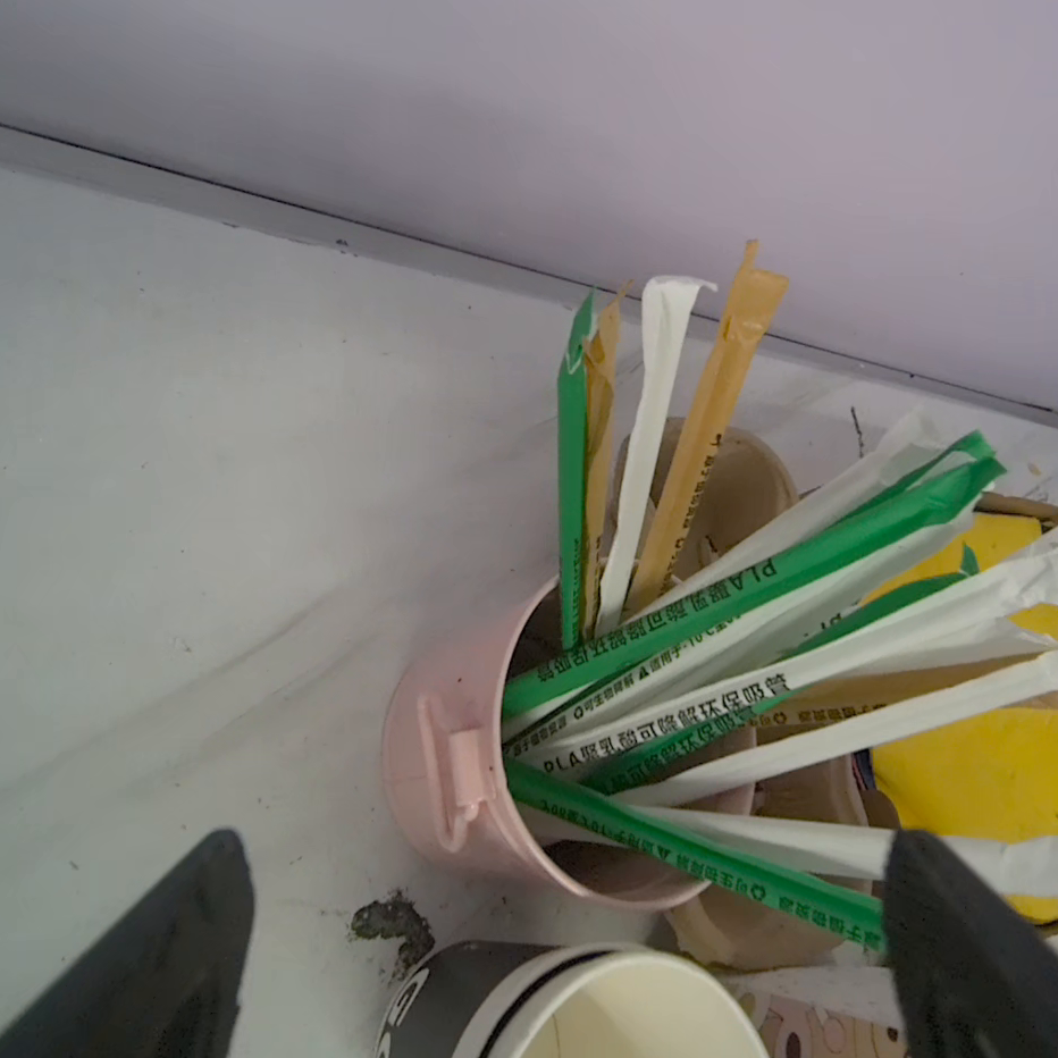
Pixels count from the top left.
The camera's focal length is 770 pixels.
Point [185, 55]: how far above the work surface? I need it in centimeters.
5.1 cm

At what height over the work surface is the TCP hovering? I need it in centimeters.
22.7 cm

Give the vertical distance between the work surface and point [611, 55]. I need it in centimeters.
12.5 cm

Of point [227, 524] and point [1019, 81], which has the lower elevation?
point [227, 524]

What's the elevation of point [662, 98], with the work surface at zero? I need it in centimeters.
11.6 cm

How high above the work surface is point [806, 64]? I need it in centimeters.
15.8 cm

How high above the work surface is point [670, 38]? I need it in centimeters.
14.3 cm

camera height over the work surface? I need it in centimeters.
32.2 cm

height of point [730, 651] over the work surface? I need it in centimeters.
13.2 cm

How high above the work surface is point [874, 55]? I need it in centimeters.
17.4 cm

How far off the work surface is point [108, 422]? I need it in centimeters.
0.0 cm

